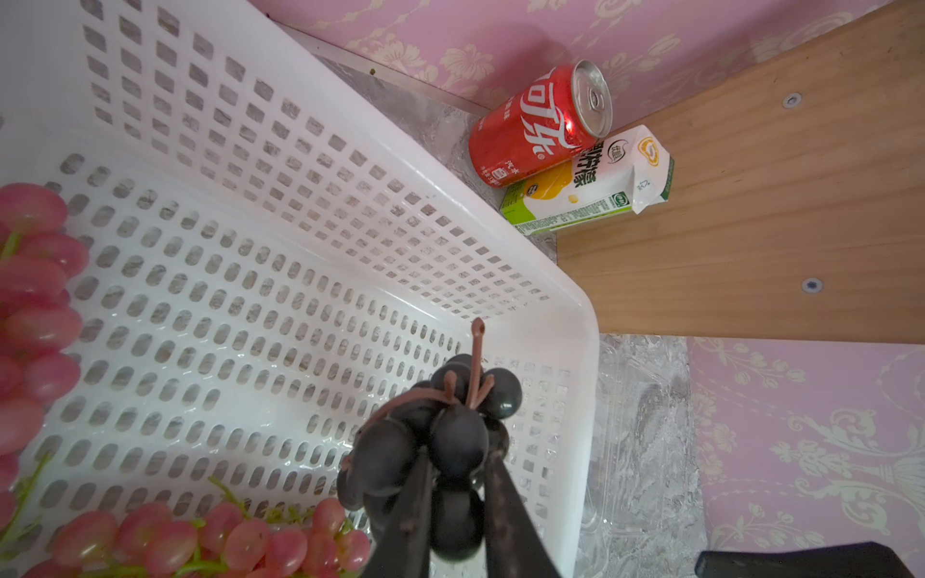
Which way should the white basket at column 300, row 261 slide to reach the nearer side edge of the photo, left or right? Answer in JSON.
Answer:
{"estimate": "left"}
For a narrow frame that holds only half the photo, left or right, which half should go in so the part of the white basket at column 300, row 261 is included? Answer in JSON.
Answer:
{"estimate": "left"}
